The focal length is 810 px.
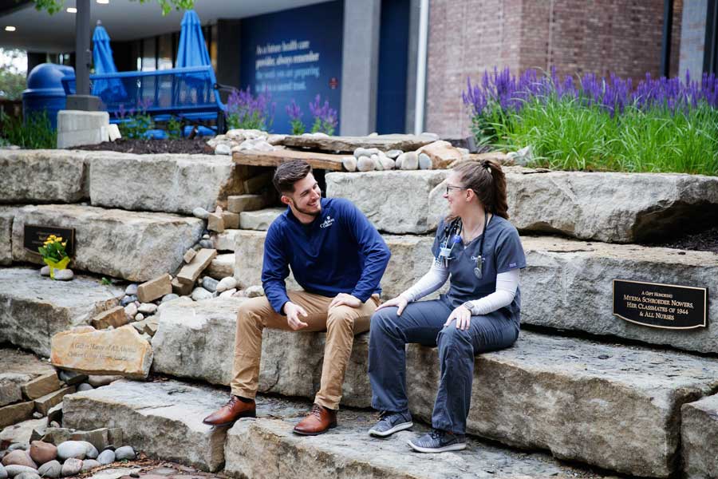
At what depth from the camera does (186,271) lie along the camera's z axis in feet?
18.9

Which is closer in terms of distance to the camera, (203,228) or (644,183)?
(644,183)

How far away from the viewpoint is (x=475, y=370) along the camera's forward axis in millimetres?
3574

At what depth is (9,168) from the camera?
22.2ft

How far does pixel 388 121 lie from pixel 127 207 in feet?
25.8

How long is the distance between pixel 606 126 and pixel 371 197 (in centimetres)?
156

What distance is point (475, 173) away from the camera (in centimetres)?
361

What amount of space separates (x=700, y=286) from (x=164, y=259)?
12.1 ft

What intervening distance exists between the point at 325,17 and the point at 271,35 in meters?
1.96

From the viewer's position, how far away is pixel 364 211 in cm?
520

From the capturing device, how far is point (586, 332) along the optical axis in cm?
400

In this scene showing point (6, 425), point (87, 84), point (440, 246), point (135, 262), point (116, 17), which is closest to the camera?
point (440, 246)

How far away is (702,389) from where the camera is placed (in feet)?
10.2

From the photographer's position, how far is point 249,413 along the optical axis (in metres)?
3.93

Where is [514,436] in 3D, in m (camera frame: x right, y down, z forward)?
(0.67, 0.84, 3.48)

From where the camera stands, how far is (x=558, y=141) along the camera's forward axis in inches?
200

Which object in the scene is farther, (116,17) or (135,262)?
(116,17)

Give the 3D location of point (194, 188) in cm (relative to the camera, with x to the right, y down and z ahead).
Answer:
(-126, -39, 618)

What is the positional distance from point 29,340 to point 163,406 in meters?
1.71

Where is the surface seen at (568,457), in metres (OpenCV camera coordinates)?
(0.85, 0.88, 3.28)

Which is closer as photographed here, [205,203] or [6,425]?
[6,425]

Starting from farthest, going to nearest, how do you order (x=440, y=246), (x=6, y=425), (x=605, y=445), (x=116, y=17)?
(x=116, y=17)
(x=6, y=425)
(x=440, y=246)
(x=605, y=445)

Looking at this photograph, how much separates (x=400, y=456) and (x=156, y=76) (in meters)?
7.92
